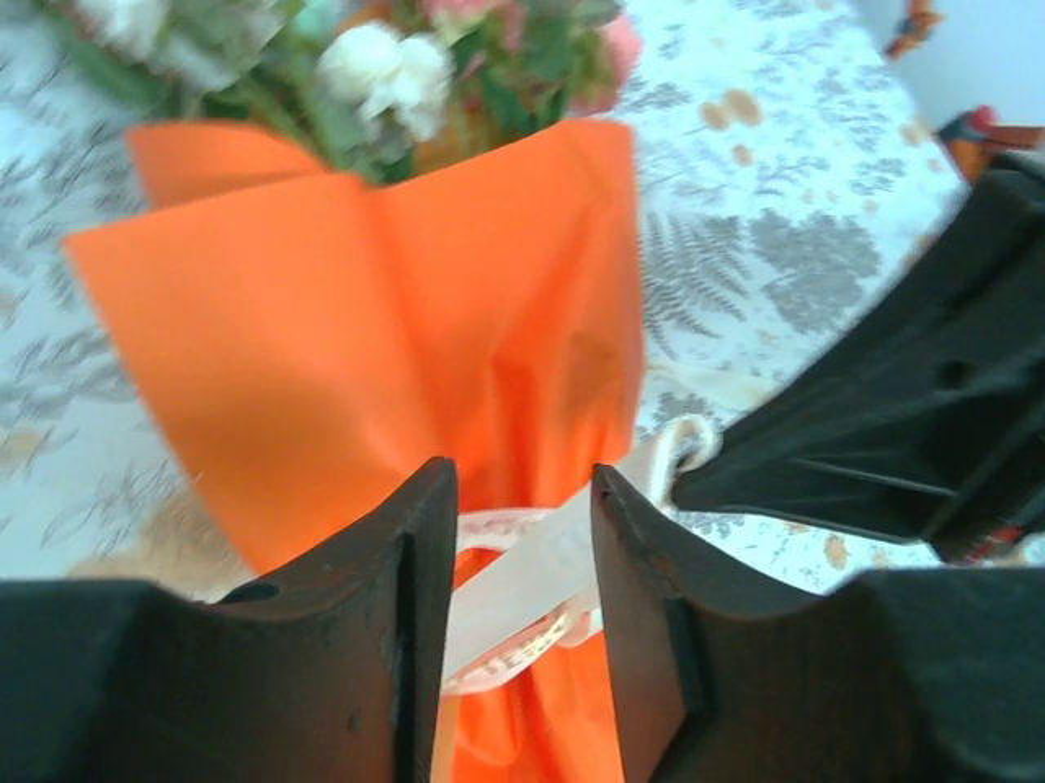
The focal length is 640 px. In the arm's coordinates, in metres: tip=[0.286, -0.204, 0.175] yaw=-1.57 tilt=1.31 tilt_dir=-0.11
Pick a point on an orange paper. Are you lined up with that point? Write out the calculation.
Orange paper: at (320, 330)
Going straight down, the gripper lands at: (380, 570)
Offset right in the image ~ -0.046 m
Offset up in the image ~ 0.065 m
Image right, in the arm's axes = (cos(yaw), sin(yaw)) = (cos(-1.57), sin(-1.57)) = (0.001, -1.000)
Image up, in the arm's axes = (-sin(yaw), cos(yaw)) = (1.000, 0.001)
Move = offset right * image right + offset up * image up = -0.046 * (0.001, -1.000) + 0.065 * (1.000, 0.001) = (0.065, 0.046) m
Target = tip + move = (0.286, -0.204) + (0.065, 0.046) = (0.351, -0.158) m
Distance to move = sqrt(0.065**2 + 0.046**2) = 0.080 m
Lined up (within 0.02 m)? 0.080 >= 0.02, so no
